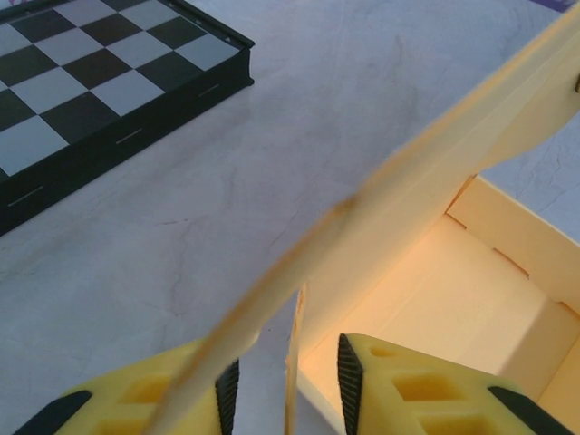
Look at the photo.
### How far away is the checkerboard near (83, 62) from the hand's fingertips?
Roughly 11.7 in.

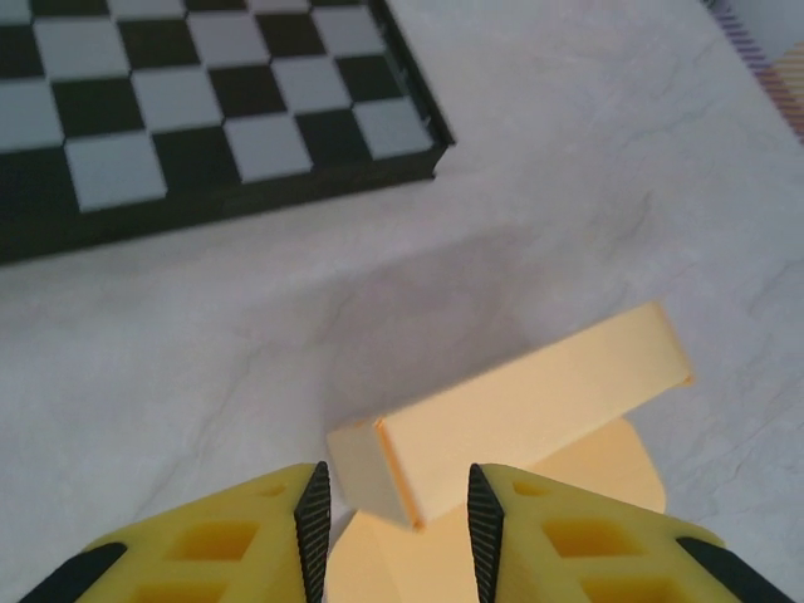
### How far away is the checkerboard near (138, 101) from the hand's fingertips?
Roughly 10.5 in.

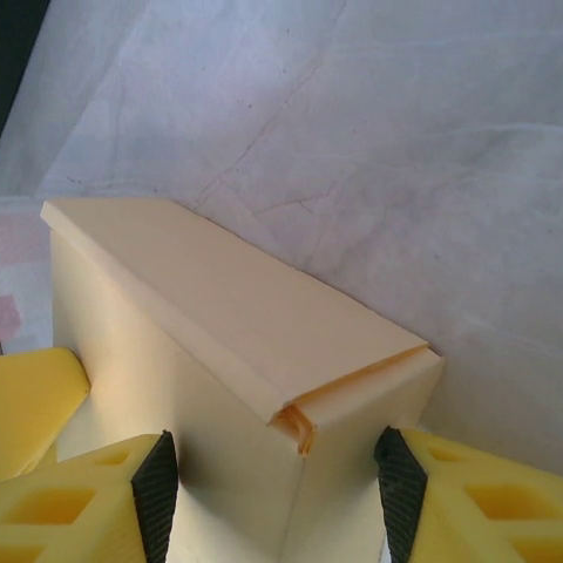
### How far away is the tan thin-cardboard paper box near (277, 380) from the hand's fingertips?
Roughly 1.0 in.

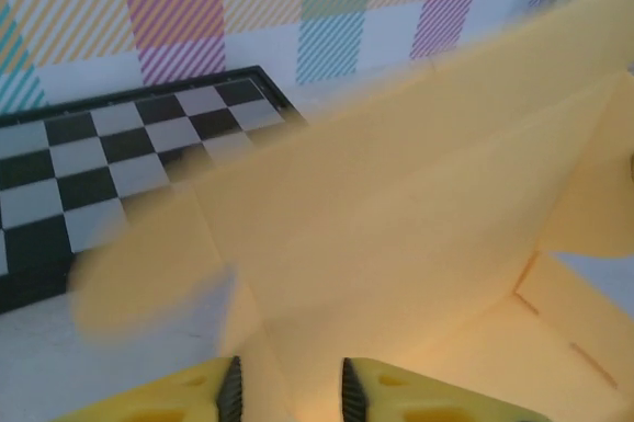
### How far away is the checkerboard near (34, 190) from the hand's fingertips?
Roughly 12.1 in.

